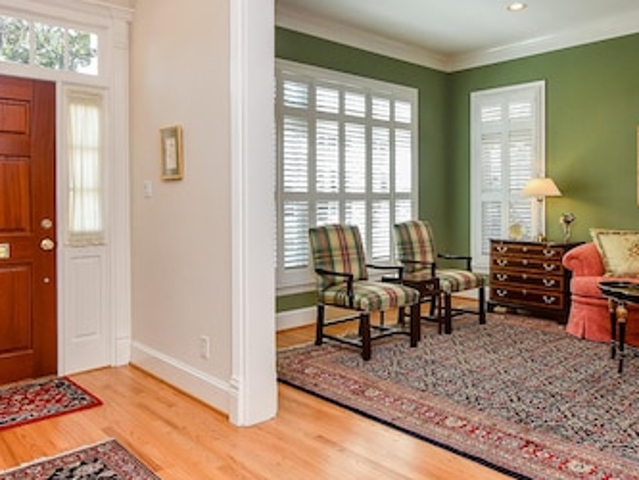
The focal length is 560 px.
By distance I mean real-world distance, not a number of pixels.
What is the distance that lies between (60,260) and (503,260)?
14.0 ft

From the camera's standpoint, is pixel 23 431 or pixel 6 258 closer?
pixel 23 431

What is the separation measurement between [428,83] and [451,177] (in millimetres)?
1241

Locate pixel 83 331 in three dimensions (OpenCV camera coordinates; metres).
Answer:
(-1.68, 0.63, 4.24)

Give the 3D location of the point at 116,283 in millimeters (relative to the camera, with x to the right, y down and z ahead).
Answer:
(-1494, 300, 4326)

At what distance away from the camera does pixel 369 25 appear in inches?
224

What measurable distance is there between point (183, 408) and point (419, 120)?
176 inches

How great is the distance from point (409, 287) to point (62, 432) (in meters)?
2.76

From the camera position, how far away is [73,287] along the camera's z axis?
4163 mm

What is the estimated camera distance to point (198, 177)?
11.6 ft

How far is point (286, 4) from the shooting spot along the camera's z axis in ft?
16.9

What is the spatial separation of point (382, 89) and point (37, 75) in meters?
3.56

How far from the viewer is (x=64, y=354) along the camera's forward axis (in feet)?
13.6

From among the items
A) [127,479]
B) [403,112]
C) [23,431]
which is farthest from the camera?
[403,112]

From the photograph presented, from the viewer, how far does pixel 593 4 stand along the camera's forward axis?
16.1 ft

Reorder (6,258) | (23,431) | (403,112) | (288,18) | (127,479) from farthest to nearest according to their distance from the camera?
1. (403,112)
2. (288,18)
3. (6,258)
4. (23,431)
5. (127,479)

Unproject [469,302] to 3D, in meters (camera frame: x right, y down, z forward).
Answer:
(1.82, 0.73, 6.70)

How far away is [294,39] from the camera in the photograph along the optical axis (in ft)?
17.7

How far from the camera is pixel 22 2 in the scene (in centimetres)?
380

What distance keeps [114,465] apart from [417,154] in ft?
16.0

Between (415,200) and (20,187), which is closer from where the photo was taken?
(20,187)

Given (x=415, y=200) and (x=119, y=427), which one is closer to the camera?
(x=119, y=427)

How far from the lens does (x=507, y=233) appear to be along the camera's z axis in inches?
254
